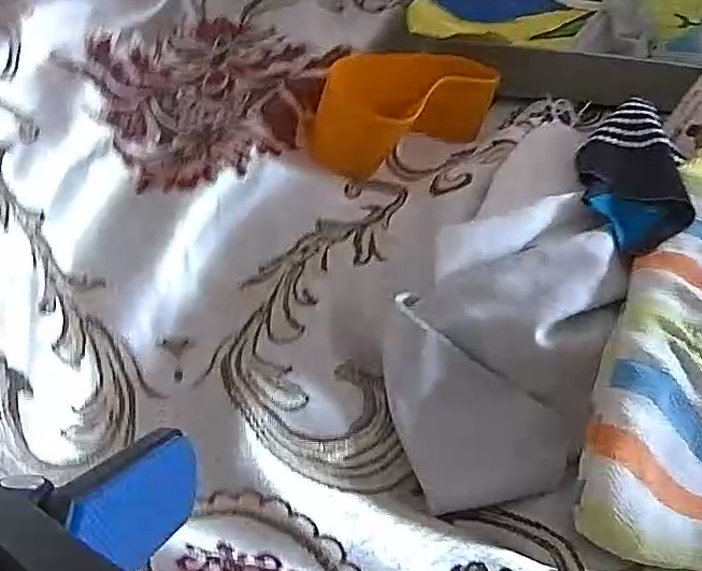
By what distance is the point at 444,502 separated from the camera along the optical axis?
0.240m

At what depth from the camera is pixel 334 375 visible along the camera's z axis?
0.262 meters

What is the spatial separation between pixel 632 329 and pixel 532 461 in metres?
0.052

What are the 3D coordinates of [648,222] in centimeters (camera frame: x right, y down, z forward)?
(10.0, -2.1, 25.9)

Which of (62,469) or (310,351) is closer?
(62,469)

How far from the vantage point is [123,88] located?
389mm

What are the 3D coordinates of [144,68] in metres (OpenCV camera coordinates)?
(-0.116, -0.118, 0.424)

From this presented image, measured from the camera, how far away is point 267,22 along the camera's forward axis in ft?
1.560

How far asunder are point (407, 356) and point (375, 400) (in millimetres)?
21

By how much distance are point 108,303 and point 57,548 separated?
210mm

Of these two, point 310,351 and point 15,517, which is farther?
point 310,351

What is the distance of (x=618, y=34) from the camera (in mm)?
421

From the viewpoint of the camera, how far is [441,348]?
0.247 metres

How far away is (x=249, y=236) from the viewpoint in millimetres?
326

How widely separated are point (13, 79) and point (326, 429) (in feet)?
0.698

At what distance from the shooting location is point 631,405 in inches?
8.91

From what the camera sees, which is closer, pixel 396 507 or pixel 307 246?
pixel 396 507

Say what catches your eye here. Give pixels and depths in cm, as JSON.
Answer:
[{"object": "orange cup", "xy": [394, 115], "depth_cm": 38.9}, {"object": "striped sock", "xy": [695, 362], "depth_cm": 23.4}, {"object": "small dark sock", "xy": [635, 169], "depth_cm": 27.1}, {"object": "grey tray", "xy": [619, 72], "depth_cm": 40.8}, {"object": "grey cloth", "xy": [512, 319], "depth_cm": 24.4}]
